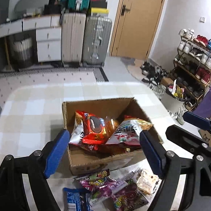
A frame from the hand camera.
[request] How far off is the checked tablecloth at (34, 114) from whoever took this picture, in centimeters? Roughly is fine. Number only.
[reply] 38
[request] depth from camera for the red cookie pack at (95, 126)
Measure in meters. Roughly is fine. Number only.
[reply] 0.29
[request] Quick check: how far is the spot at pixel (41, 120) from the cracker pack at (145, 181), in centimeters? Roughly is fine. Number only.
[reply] 41
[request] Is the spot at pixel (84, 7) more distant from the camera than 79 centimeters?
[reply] yes
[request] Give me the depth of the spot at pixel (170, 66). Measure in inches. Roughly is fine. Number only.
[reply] 83
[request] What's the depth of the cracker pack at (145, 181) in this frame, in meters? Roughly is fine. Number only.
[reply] 0.25
